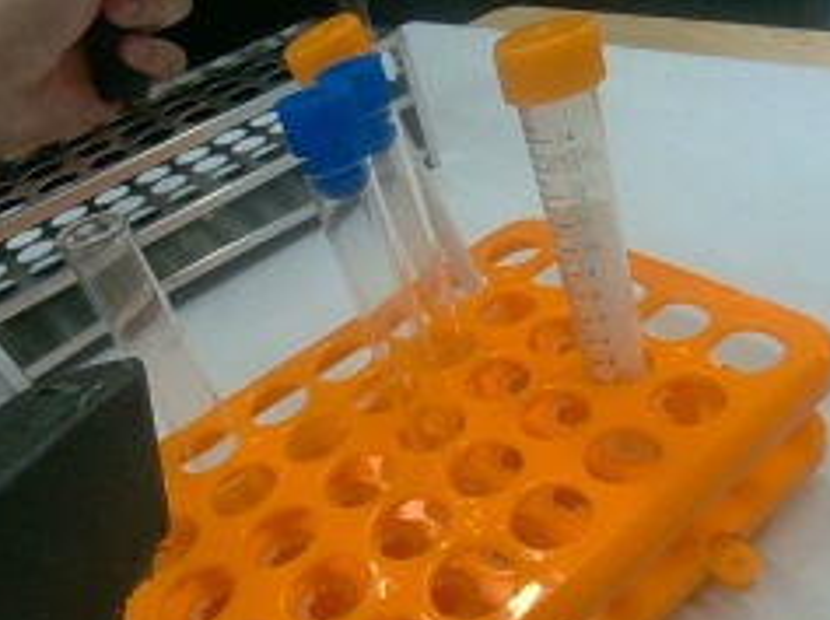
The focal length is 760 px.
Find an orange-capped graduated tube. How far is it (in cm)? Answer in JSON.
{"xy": [548, 54], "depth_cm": 14.2}
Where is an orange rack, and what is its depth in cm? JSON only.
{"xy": [404, 590], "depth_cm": 15.8}
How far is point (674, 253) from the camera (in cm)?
31.2
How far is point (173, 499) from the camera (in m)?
0.19
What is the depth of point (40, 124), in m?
0.34
